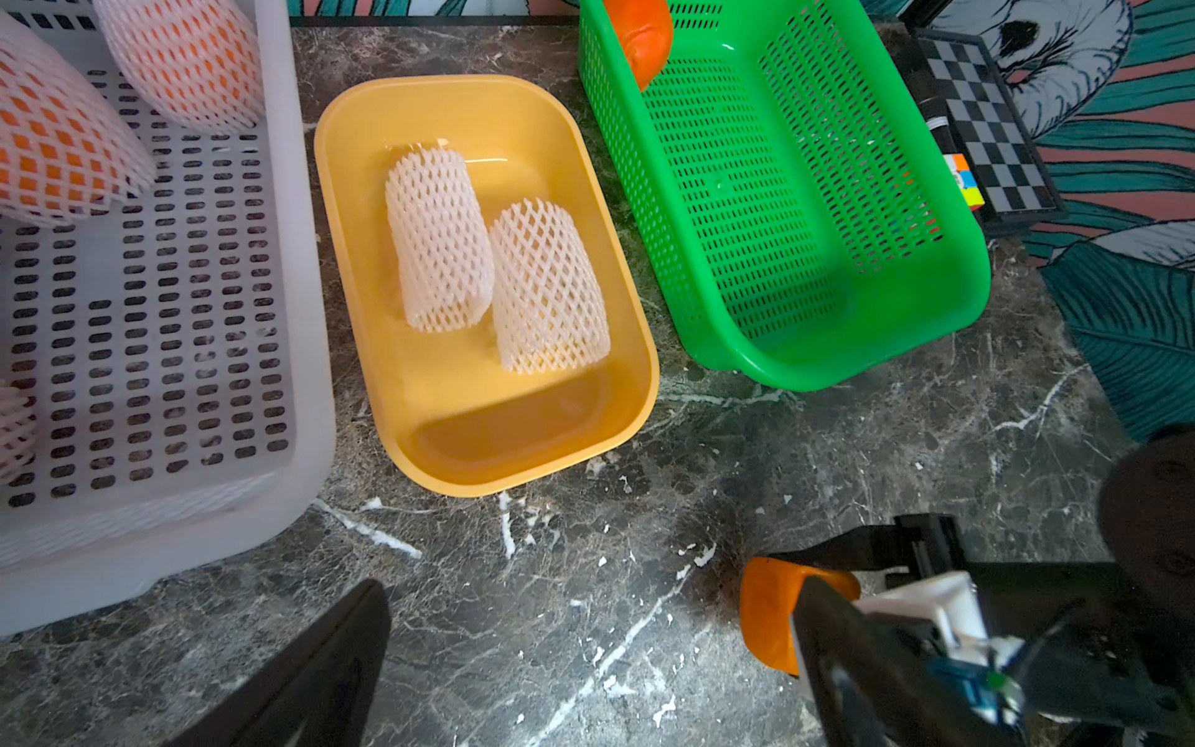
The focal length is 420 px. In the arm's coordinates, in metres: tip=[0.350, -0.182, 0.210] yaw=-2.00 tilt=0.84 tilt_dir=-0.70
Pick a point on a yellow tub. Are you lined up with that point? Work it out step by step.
Yellow tub: pixel (479, 429)
Where the gripper would land if it went straight down: (501, 544)
Offset right in the image ≈ -0.019 m
Offset up in the image ≈ 0.068 m
Image right, in the arm's axes = (cos(yaw), sin(yaw)) = (cos(-2.00), sin(-2.00)) = (-0.416, -0.909)
Image up, in the arm's axes = (-sin(yaw), cos(yaw)) = (0.909, -0.416)
Move = offset right · image right + offset up · image up = -0.019 · (-0.416, -0.909) + 0.068 · (0.909, -0.416) = (0.070, -0.011) m
New position = tip + move = (0.350, -0.182) + (0.070, -0.011) = (0.420, -0.193) m
Length of the move = √(0.070² + (-0.011)²) = 0.071 m
Lined up (within 0.02 m)? 0.071 ≥ 0.02, so no
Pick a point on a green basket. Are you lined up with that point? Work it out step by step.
Green basket: pixel (815, 239)
Where the gripper would land if it went straight down: (501, 544)
Offset right in the image ≈ 0.288 m
Offset up in the image ≈ 0.258 m
Image right, in the arm's axes = (cos(yaw), sin(yaw)) = (cos(-2.00), sin(-2.00)) = (-0.416, -0.909)
Image up, in the arm's axes = (-sin(yaw), cos(yaw)) = (0.909, -0.416)
Move = offset right · image right + offset up · image up = 0.288 · (-0.416, -0.909) + 0.258 · (0.909, -0.416) = (0.115, -0.369) m
New position = tip + move = (0.350, -0.182) + (0.115, -0.369) = (0.465, -0.551) m
Length of the move = √(0.115² + (-0.369)²) = 0.387 m
Lined up (within 0.02 m)? 0.387 ≥ 0.02, so no
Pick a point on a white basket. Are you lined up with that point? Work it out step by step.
White basket: pixel (164, 348)
Where the gripper would land if it went straight down: (501, 544)
Offset right in the image ≈ -0.204 m
Offset up in the image ≈ 0.105 m
Image right, in the arm's axes = (cos(yaw), sin(yaw)) = (cos(-2.00), sin(-2.00)) = (-0.416, -0.909)
Image up, in the arm's axes = (-sin(yaw), cos(yaw)) = (0.909, -0.416)
Move = offset right · image right + offset up · image up = -0.204 · (-0.416, -0.909) + 0.105 · (0.909, -0.416) = (0.180, 0.142) m
New position = tip + move = (0.350, -0.182) + (0.180, 0.142) = (0.530, -0.040) m
Length of the move = √(0.180² + 0.142²) = 0.229 m
Lined up (within 0.02 m)? 0.229 ≥ 0.02, so no
